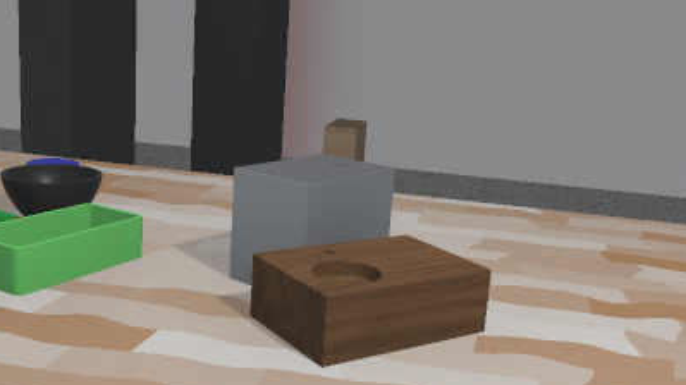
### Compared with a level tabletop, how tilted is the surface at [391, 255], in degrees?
0°

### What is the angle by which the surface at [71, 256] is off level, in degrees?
90°

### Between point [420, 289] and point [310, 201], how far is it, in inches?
2.6 in

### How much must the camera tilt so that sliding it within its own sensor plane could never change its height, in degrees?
78°

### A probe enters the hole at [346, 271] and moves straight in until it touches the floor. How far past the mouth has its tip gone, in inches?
0.2 in

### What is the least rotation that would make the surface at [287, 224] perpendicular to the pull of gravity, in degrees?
90°

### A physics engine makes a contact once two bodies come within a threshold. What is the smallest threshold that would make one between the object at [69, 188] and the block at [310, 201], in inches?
5.0 in

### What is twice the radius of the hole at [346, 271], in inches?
1.1 in

